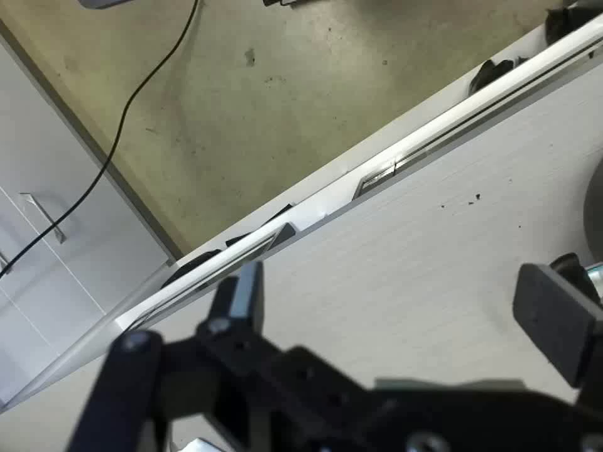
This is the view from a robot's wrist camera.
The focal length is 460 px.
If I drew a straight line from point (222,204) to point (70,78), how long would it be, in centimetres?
Roughly 75.7 centimetres.
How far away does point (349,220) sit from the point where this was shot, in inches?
That's 23.6 inches.
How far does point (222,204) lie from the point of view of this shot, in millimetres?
Point (222,204) sits about 1820 millimetres away.
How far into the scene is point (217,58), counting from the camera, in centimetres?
I'd estimate 160.2 centimetres.
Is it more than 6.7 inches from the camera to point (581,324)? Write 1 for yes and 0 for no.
0
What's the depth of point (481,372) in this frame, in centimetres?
I'd say 63.5 centimetres.
